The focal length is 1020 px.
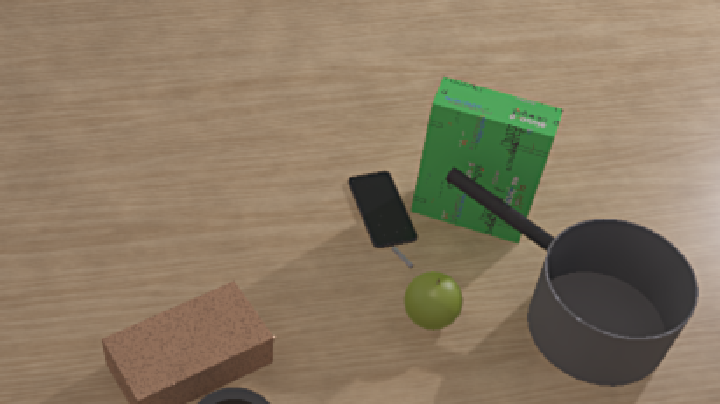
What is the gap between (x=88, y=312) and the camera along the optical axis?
1.370 meters

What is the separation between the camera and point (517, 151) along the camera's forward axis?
4.584ft

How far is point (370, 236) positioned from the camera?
4.913ft

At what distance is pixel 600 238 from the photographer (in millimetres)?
1441

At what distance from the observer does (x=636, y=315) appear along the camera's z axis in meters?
1.449

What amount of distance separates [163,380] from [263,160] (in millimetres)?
462

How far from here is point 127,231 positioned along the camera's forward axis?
147.0 centimetres

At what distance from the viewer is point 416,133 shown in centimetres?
166.0

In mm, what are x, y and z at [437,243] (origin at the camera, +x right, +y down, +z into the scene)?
(113, 62, 1509)

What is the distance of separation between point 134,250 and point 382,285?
0.358 metres

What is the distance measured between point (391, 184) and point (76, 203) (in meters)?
0.473

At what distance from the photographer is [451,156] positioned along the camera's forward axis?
1441 mm

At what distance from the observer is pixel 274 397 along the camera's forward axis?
1307 millimetres

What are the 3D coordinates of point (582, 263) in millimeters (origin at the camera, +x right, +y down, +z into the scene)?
(317, 88, 1478)

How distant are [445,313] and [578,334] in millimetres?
173

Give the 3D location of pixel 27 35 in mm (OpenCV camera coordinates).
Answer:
(-564, -282, 1735)
